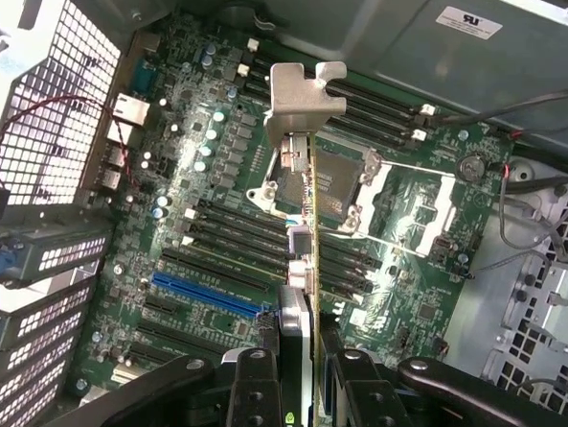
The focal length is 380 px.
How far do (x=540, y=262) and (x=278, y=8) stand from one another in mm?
295

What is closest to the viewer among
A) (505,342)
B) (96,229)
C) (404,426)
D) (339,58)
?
(404,426)

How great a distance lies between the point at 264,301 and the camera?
1.000ft

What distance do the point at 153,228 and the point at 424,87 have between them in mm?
239

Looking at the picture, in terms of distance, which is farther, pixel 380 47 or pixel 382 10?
pixel 380 47

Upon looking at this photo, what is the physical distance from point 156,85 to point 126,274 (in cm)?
15.3

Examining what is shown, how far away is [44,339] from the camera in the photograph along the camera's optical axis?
241 mm

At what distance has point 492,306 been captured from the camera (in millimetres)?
332

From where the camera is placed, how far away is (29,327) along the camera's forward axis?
21.6 cm

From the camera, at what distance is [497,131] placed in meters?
0.31

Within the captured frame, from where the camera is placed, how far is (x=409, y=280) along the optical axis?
31.1 cm

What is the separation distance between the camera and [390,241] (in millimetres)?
308

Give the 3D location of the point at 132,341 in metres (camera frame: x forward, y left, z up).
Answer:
(0.303, 0.123, -0.104)

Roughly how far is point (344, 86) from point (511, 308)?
242 mm

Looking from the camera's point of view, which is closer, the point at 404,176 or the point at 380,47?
the point at 380,47

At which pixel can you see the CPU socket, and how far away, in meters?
[340, 187], 0.303 meters

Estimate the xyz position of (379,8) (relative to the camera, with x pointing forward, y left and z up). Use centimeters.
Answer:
(21.3, -5.4, 11.6)

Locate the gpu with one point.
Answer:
(311, 201)

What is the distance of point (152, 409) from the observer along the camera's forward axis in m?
0.09
